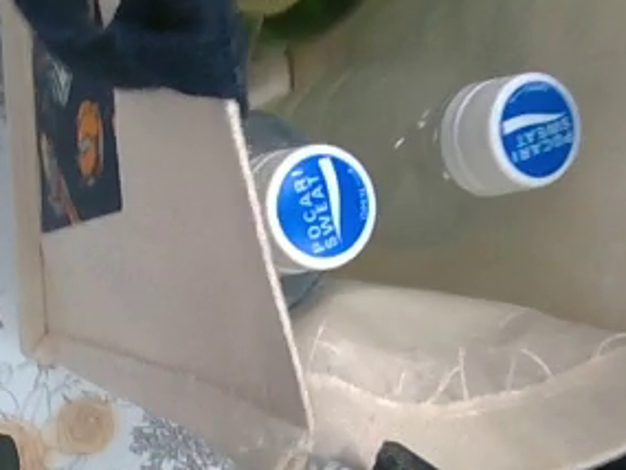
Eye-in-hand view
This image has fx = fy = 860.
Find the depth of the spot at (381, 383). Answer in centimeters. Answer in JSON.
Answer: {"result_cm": 19.4}
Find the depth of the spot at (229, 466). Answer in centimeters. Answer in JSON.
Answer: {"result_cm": 41.6}
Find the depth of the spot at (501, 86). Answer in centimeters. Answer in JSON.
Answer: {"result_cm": 23.3}
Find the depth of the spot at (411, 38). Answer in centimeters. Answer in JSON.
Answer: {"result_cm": 35.9}
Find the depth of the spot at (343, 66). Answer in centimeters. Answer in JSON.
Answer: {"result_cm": 40.1}
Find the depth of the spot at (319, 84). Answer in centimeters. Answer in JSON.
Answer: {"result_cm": 41.6}
